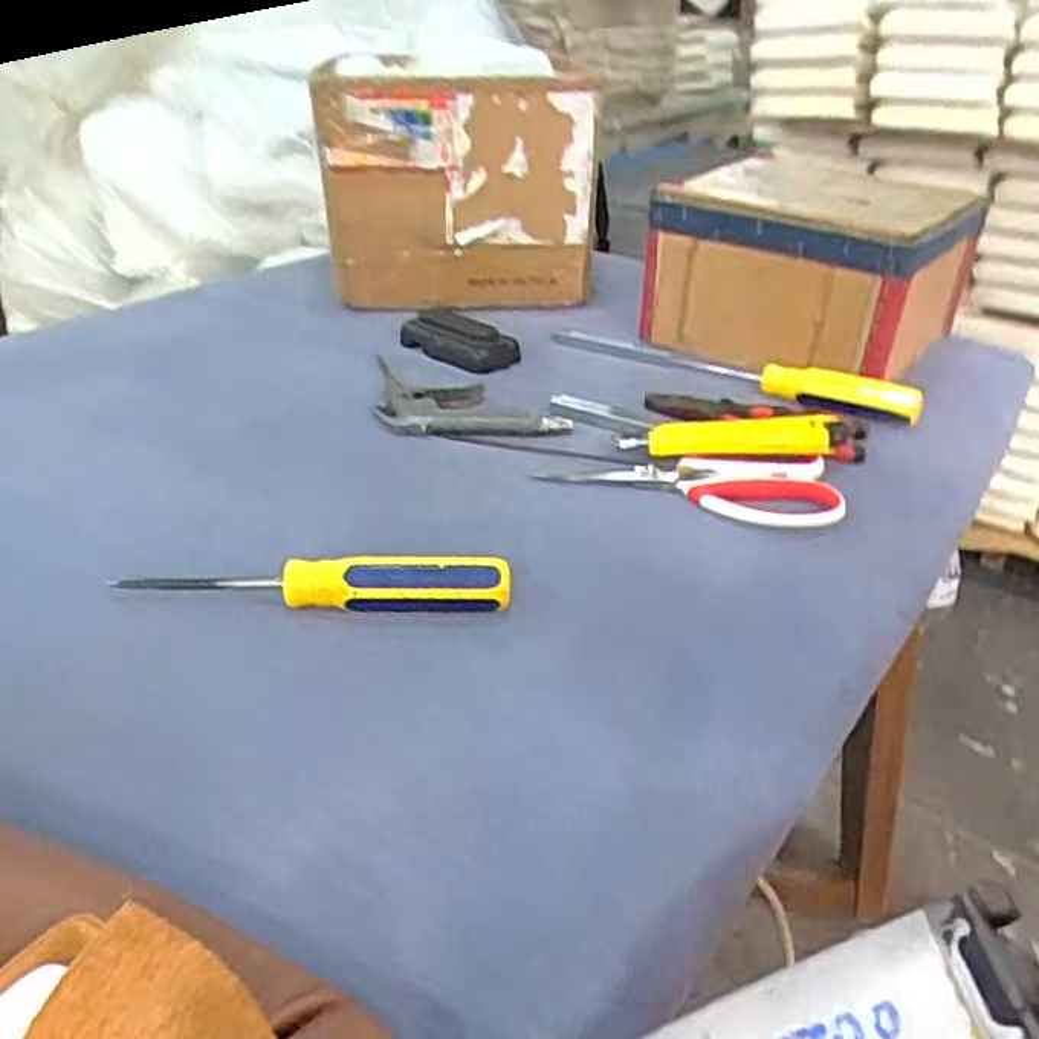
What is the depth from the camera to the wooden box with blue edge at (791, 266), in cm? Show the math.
Opposite edges: (644, 249), (968, 281)
Real span across the view: about 27.5 cm
Span in pixels = sqrt((968 - 644)^2 + (281 - 249)^2) = 326 px
Focal length: about 910 px
Distance = focal length * real span / span in pixels = 910 * 27.5 / 326 = 76.8 cm
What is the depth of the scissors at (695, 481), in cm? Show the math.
Opposite edges: (538, 481), (825, 481)
Real span across the view: about 17.9 cm
Span in pixels = 825 - 538 = 287 px
Distance = focal length * real span / span in pixels = 910 * 17.9 / 287 = 56.8 cm
